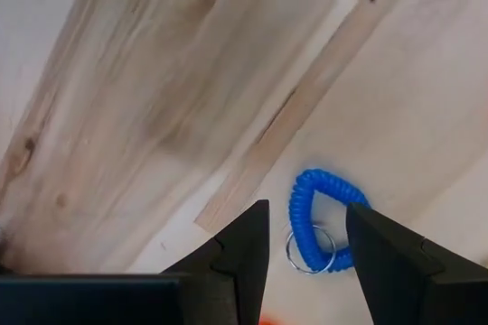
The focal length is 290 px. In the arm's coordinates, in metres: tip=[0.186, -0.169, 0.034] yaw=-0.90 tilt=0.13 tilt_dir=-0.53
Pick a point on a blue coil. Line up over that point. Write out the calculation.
Blue coil: pixel (314, 180)
Going straight down, the gripper lands at: (294, 188)
Offset right in the image ≈ 0.010 m
Offset up in the image ≈ 0.004 m
Image right, in the arm's axes = (cos(yaw), sin(yaw)) = (cos(-0.90), sin(-0.90)) = (0.622, -0.783)
Image up, in the arm's axes = (-sin(yaw), cos(yaw)) = (0.783, 0.622)
Move = offset right * image right + offset up * image up = 0.010 * (0.622, -0.783) + 0.004 * (0.783, 0.622) = (0.009, -0.005) m
New position = tip + move = (0.186, -0.169) + (0.009, -0.005) = (0.195, -0.174) m
Length of the move = sqrt(0.009^2 + (-0.005)^2) = 0.010 m
Lined up before the move (within 0.02 m)? 0.010 < 0.02, so yes
